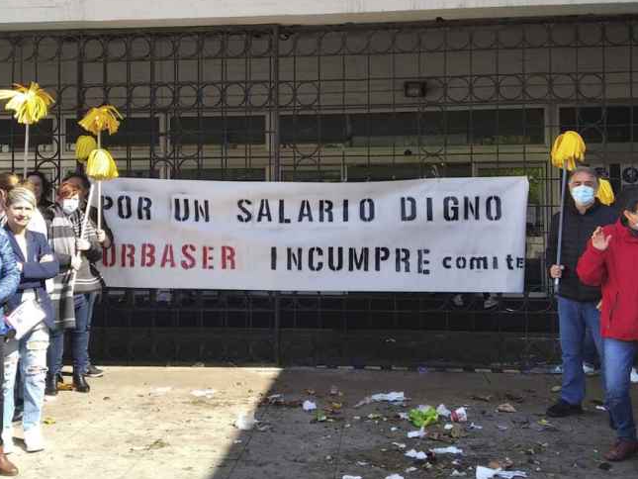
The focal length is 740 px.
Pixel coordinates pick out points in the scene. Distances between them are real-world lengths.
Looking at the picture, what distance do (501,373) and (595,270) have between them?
9.23ft

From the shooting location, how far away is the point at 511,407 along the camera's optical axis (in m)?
6.24

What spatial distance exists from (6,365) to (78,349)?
187 cm

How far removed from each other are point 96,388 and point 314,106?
4526 mm

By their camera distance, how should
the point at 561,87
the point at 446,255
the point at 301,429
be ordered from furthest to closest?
the point at 561,87, the point at 446,255, the point at 301,429

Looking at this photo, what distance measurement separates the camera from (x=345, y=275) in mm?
7399

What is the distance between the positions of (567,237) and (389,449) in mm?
2218

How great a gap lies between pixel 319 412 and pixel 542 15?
452 cm

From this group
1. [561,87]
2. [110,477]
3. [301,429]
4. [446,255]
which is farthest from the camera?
[561,87]

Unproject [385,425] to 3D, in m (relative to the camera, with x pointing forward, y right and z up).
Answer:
(5.76, 0.51, -1.43)

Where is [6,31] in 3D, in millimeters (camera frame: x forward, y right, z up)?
(7637, -3307, 2203)

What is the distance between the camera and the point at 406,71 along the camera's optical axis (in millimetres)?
9994

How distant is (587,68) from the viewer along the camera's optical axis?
9686mm

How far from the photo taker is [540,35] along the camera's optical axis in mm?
9575

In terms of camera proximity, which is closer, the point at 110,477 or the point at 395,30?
the point at 110,477

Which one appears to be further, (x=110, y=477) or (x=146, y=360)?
(x=146, y=360)

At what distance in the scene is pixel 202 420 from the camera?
5.85 m

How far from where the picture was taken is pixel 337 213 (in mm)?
7458

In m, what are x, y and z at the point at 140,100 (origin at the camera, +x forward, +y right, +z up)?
(9.94, -2.43, 1.89)

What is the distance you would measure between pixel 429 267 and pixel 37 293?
385cm

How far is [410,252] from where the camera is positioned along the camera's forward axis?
7362mm

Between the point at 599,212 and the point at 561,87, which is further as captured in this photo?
the point at 561,87

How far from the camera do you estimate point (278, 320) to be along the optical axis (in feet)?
25.3
